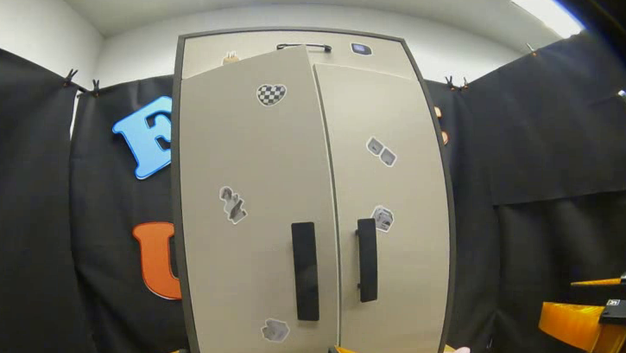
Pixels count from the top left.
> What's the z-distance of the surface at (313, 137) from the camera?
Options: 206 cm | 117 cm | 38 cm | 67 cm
38 cm
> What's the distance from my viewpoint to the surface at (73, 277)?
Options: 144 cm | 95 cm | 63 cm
63 cm
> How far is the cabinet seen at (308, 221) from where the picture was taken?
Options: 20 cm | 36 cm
36 cm
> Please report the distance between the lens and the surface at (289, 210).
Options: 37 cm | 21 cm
37 cm
